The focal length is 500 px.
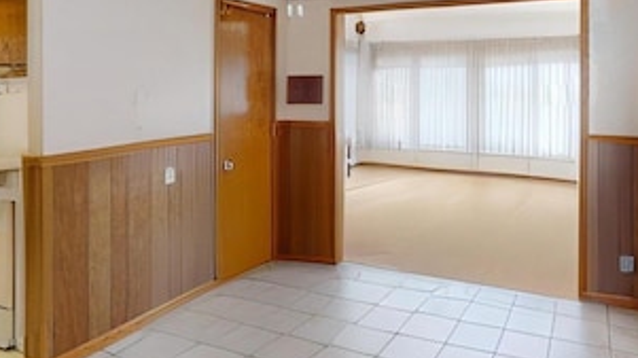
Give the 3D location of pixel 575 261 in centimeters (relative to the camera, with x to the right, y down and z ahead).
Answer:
(222, 70, 420)

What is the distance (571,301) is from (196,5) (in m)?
3.36

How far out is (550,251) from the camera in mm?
4559

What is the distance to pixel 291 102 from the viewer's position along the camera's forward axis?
4.45 m

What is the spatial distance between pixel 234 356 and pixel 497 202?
4649 mm

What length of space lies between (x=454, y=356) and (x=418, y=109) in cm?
667

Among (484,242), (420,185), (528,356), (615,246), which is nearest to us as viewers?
(528,356)

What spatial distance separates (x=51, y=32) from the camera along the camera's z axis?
271 centimetres

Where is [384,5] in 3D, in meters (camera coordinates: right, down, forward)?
(0.55, -1.42, 3.98)

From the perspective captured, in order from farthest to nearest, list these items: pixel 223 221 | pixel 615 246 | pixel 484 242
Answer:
pixel 484 242 > pixel 223 221 > pixel 615 246

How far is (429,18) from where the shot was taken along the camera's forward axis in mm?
8102

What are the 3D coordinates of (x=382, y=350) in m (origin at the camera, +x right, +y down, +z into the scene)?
(0.38, 0.96, 2.92)

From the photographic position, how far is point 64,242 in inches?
115

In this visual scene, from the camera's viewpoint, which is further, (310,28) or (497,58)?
(497,58)

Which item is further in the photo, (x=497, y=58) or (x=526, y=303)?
(x=497, y=58)

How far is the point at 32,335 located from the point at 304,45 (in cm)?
283

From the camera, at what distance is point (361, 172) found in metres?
9.11

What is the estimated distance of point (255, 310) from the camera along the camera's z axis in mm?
3534

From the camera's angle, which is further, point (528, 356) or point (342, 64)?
point (342, 64)

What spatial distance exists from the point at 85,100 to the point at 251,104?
4.93ft

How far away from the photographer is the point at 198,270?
150 inches

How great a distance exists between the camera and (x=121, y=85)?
3124mm

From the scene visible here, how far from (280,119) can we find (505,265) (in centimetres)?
232
